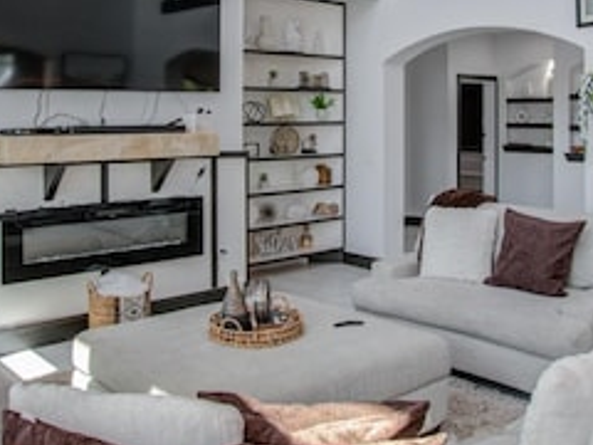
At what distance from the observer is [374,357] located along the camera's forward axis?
302 centimetres

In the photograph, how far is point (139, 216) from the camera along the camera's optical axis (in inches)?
195

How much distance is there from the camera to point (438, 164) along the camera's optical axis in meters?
8.98

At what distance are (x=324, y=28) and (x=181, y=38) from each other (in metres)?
2.10

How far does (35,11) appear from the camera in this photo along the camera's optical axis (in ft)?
14.0

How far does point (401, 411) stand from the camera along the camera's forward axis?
147 cm

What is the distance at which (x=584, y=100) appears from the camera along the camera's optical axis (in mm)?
4984

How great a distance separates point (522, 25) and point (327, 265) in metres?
2.80

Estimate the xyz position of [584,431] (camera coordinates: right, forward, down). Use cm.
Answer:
(56, 148, 39)

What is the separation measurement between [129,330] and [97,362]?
265mm

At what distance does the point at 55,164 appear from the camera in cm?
449

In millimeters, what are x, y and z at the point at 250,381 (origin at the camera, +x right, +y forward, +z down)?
(-167, 2751, 561)

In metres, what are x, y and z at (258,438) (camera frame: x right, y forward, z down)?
(-0.07, 1.40, 0.39)

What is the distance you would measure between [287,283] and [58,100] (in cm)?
247

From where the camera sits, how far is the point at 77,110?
4736 mm

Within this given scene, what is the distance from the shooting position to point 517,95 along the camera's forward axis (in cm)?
873

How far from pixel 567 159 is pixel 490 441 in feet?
19.2

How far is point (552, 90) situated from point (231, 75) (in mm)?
4391
